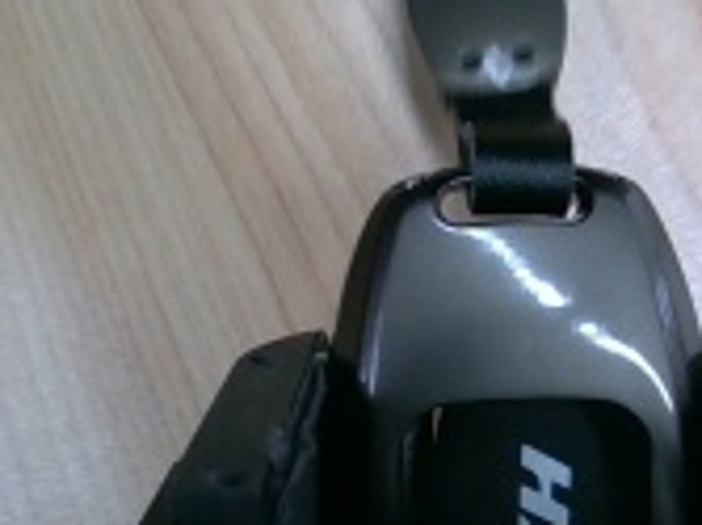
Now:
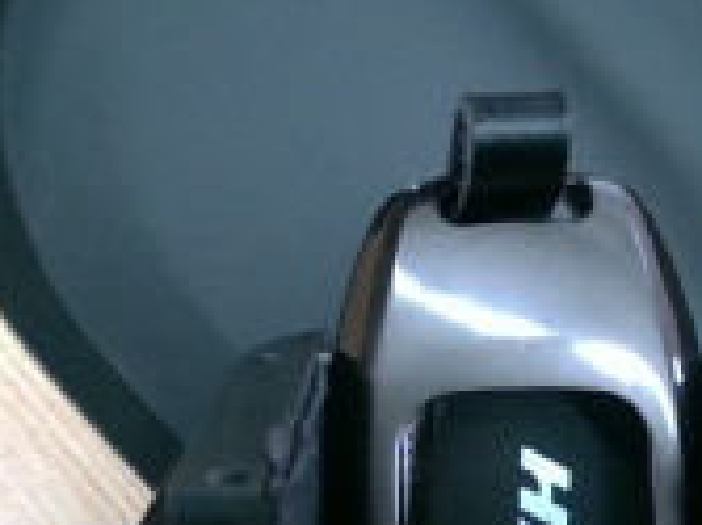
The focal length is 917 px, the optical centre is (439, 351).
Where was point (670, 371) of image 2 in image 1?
moved
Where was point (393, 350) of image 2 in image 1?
moved
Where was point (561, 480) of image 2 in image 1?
moved
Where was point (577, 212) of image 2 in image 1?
on the gripper
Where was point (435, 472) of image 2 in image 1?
moved
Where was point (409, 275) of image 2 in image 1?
moved
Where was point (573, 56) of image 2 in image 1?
out of view
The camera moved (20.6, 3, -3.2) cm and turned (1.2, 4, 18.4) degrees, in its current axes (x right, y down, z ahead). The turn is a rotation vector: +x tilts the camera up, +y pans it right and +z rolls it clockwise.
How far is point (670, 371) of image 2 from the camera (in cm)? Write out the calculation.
Match in image 1: it moved, so can't triangulate
Depth by eye ~ 8.2 cm
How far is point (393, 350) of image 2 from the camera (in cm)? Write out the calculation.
Match in image 1: it moved, so can't triangulate
Depth by eye ~ 8.2 cm
